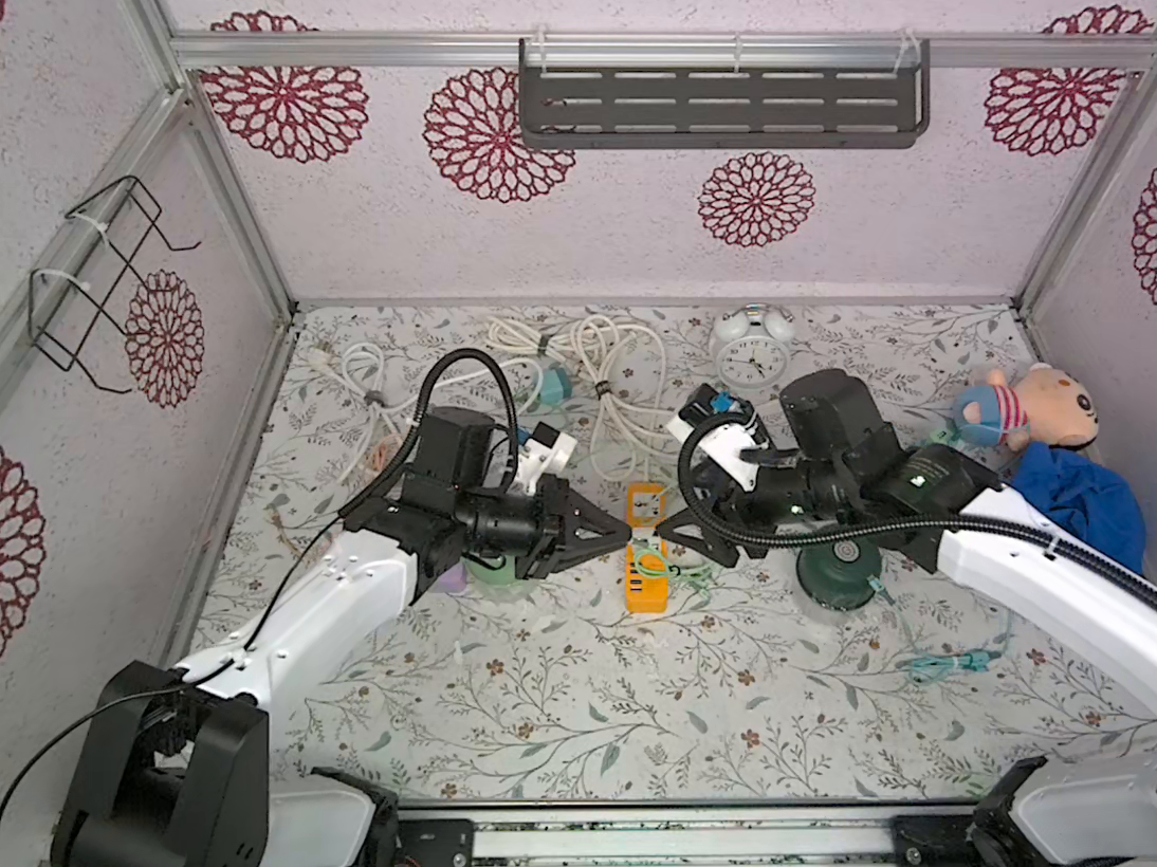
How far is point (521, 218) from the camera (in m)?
1.163
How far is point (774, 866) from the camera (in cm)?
76.6
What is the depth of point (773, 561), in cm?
95.8
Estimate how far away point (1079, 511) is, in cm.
94.6
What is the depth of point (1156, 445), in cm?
100.3
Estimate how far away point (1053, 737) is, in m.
0.836
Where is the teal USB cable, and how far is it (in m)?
(925, 666), 0.868 m
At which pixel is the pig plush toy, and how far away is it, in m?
(1048, 408), 1.014 m
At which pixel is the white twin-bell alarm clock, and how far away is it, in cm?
(751, 353), 107.6 cm
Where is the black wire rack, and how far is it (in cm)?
(87, 311), 77.5 cm
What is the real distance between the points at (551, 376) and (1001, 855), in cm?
73.4
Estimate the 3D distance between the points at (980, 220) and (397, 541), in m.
0.972
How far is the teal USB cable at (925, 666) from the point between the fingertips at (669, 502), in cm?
36.9
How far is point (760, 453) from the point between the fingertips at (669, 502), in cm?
13.0
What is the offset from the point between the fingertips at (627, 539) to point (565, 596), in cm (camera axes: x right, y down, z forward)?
-7.3, 10.1, 16.2
